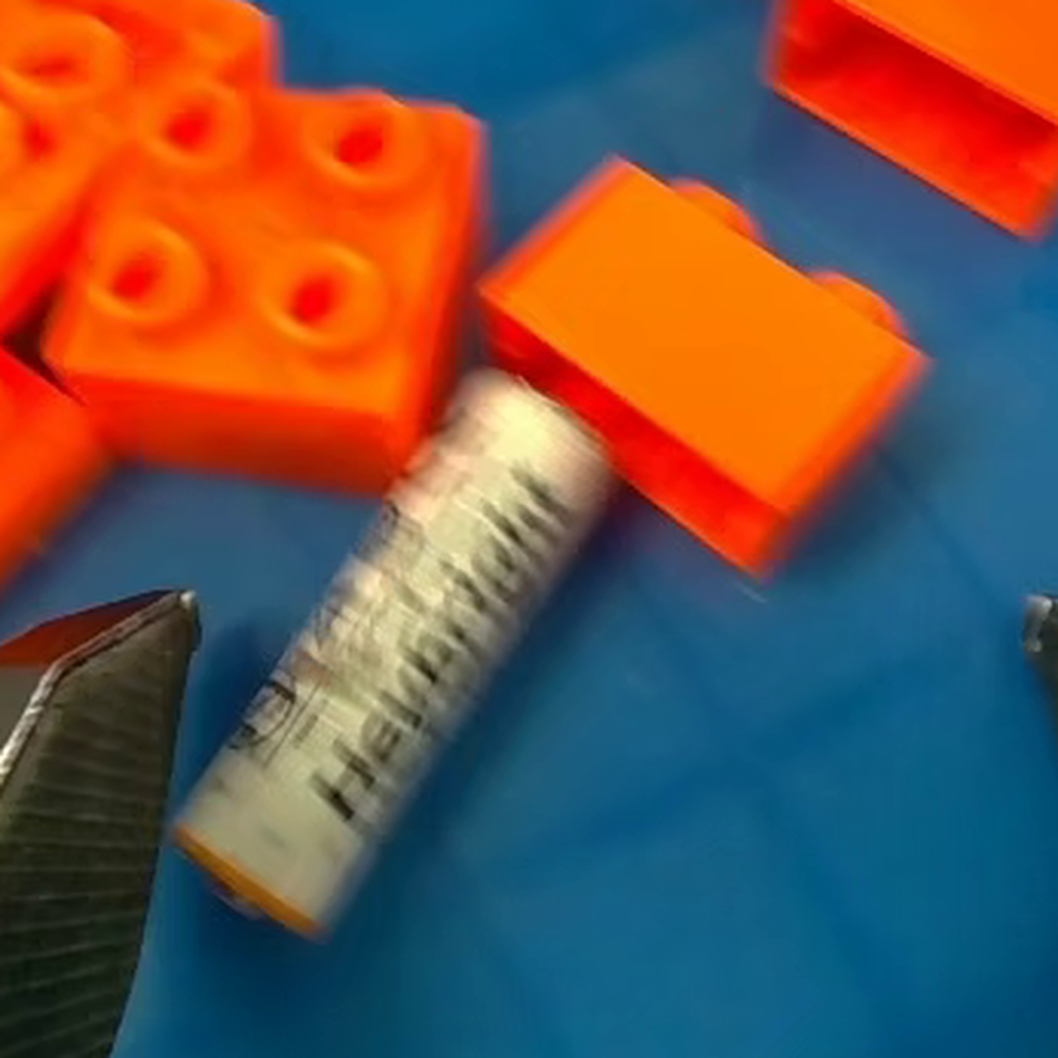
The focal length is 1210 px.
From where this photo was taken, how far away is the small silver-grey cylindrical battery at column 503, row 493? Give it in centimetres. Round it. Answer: The small silver-grey cylindrical battery at column 503, row 493 sits about 10 centimetres away.
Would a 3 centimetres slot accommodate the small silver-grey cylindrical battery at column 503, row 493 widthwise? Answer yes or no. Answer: Yes.
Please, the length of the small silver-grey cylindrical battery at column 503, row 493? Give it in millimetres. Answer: It's 47 millimetres long.
